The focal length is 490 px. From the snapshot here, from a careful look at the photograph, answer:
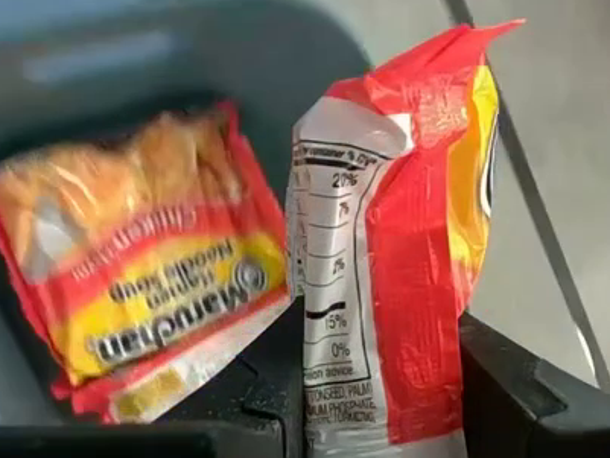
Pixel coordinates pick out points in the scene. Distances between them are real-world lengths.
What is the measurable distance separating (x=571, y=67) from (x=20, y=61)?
190.8 cm

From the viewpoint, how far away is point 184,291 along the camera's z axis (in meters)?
0.252

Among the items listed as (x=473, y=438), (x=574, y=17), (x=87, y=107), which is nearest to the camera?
(x=473, y=438)

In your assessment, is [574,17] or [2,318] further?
[574,17]

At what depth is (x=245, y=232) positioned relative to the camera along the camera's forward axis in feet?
0.877

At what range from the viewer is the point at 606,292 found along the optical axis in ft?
5.805

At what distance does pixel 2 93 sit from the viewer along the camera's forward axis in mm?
192

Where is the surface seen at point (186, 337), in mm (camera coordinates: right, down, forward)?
(-59, 54, 252)

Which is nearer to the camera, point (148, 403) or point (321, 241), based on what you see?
point (321, 241)

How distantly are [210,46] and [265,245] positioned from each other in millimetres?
104

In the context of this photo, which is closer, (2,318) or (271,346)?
(271,346)

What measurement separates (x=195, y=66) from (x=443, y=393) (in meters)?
0.200

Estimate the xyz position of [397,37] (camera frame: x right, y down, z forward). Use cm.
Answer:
(25.9, -53.1, 137.9)

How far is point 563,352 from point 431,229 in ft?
6.070

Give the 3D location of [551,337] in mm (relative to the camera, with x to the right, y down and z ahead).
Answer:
(838, 367, 1628)

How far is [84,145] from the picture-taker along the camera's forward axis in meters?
0.234

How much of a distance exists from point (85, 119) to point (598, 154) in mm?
1933

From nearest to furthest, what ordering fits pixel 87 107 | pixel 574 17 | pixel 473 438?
pixel 473 438
pixel 87 107
pixel 574 17

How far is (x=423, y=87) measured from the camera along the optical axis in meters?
0.088

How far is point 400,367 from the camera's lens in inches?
3.03

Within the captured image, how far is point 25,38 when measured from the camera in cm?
16.3

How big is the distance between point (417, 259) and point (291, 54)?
0.173 m

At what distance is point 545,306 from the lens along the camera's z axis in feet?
5.320
